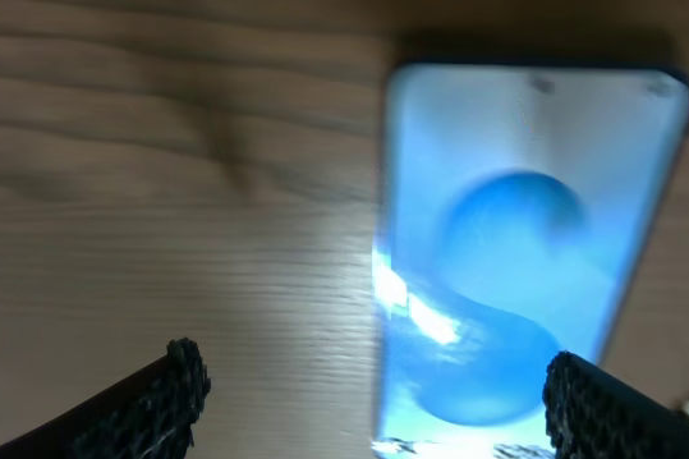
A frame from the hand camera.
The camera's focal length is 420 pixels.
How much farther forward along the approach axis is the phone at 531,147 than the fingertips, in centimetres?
3.4 cm in the pointing direction.

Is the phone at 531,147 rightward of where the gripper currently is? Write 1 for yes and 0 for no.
1

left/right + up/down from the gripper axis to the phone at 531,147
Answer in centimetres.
Shift 4.1 cm right and 4.5 cm up.

